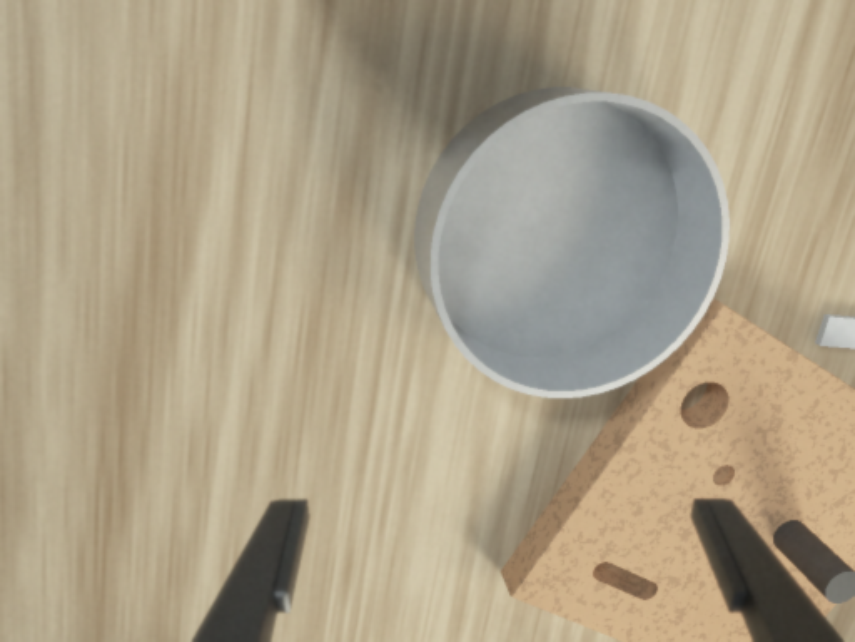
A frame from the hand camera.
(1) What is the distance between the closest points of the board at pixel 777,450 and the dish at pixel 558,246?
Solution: 0.017 metres
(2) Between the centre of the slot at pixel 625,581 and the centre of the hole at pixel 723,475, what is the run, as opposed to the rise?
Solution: 0.065 metres
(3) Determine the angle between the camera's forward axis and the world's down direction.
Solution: 23°
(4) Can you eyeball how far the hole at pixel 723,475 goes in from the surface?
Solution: 0.004 metres
